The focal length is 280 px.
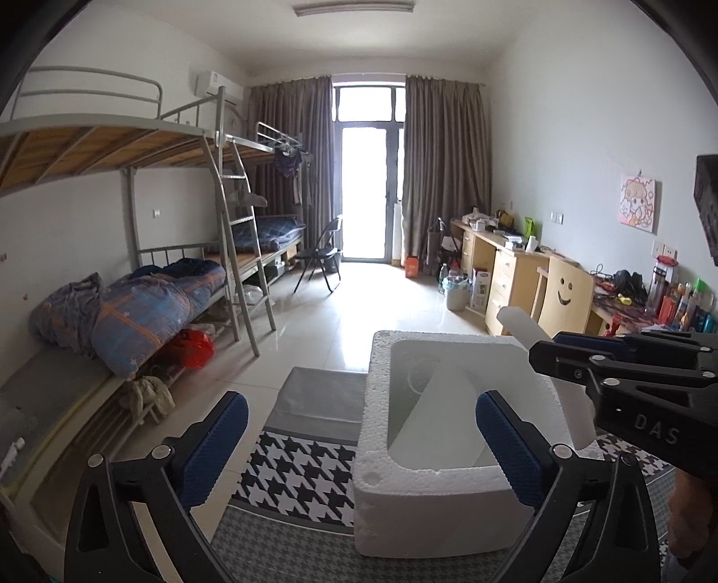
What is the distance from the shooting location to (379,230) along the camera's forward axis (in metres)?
3.700

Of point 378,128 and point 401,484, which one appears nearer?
point 401,484

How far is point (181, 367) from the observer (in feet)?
4.634

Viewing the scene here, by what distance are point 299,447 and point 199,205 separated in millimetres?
3161

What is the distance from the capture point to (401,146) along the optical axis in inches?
125.34

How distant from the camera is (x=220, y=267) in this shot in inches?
63.58

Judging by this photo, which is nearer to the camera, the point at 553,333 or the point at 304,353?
the point at 553,333

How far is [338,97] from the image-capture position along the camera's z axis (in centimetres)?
295.6

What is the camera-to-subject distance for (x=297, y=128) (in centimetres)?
300.7

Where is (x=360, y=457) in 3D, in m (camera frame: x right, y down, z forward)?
(0.000, 0.083, 0.143)

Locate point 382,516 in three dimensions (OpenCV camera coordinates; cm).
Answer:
(1.3, 12.5, 13.5)

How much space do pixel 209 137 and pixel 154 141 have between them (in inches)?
14.21

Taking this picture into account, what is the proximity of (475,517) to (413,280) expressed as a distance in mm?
3221

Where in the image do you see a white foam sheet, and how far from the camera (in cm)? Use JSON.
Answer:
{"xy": [438, 413], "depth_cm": 27.1}

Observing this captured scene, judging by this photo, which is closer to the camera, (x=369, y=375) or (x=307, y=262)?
(x=369, y=375)

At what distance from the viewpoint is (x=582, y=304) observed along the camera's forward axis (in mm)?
860

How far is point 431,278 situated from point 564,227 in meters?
1.855

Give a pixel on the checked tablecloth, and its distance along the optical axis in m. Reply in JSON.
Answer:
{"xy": [305, 467], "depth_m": 0.293}

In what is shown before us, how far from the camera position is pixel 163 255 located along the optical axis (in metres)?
1.910

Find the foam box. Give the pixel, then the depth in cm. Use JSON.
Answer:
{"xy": [382, 476], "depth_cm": 13.1}
